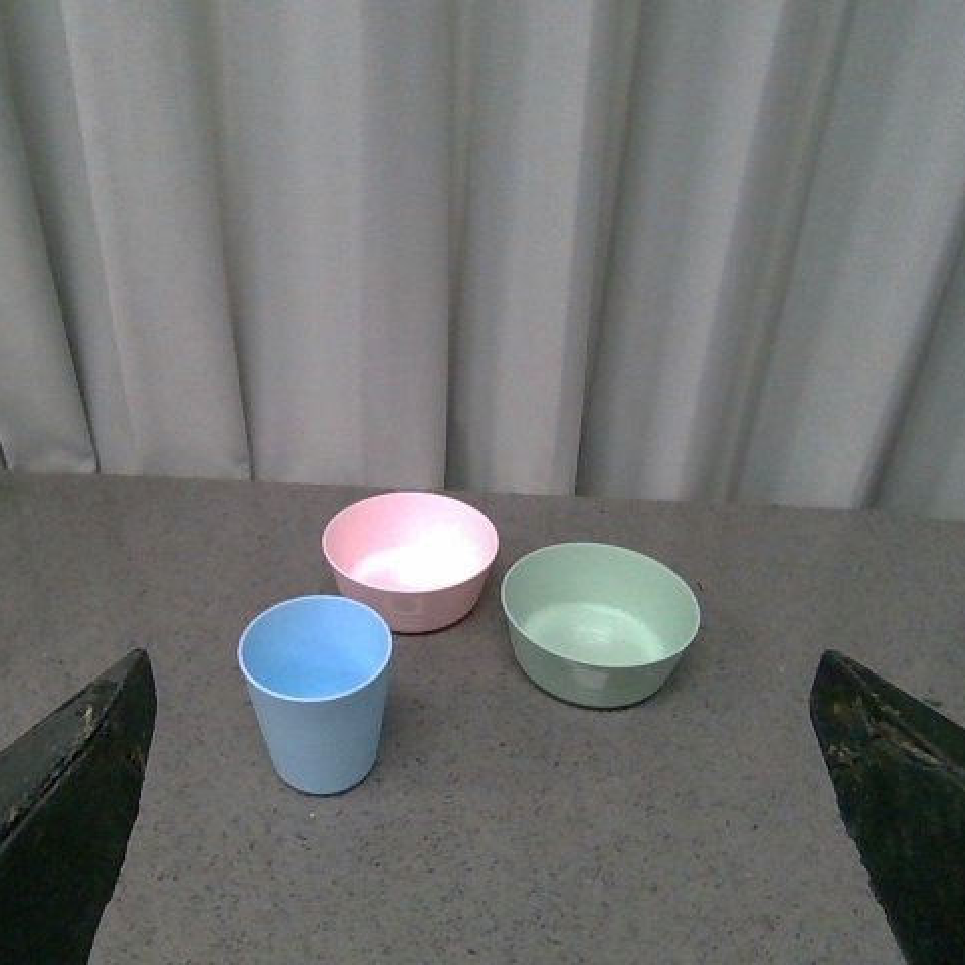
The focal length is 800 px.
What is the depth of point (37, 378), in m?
0.670
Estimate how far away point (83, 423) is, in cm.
71.5
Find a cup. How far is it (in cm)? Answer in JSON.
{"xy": [316, 652], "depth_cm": 45.0}
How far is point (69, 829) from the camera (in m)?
0.078
